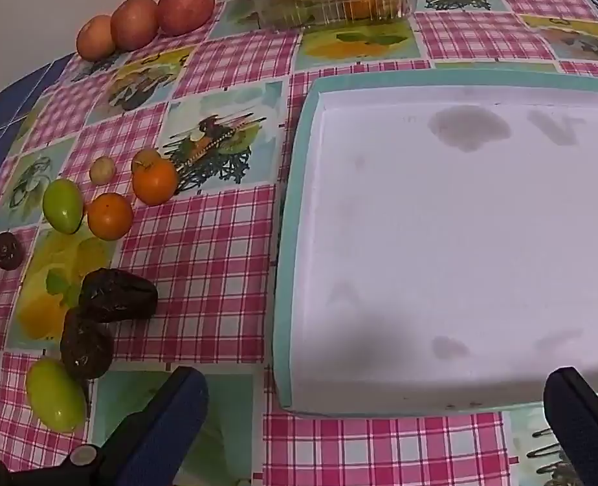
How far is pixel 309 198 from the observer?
0.254 metres

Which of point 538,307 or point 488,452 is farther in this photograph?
point 538,307

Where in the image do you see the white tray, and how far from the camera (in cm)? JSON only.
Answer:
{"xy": [292, 213], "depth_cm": 22.5}

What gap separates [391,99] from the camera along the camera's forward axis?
0.932 feet

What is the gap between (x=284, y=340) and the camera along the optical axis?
0.623 feet

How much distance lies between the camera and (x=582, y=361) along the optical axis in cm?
16.2

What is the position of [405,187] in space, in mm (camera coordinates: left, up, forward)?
(-67, 36, 245)

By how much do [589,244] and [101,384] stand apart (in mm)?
321

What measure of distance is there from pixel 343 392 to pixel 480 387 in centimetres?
7.0

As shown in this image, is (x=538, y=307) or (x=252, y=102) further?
(x=252, y=102)

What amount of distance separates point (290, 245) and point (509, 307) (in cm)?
12.3

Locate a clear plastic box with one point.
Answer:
(337, 3)

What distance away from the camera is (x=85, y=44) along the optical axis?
468 millimetres

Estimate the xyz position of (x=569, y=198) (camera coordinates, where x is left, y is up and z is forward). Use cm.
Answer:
(-17.2, 3.1, 21.2)

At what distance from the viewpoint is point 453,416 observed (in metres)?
0.170

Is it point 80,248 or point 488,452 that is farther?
point 80,248

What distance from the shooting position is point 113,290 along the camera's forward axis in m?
0.230

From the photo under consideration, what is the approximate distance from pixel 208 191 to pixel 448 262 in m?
0.177

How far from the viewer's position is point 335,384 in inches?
7.58
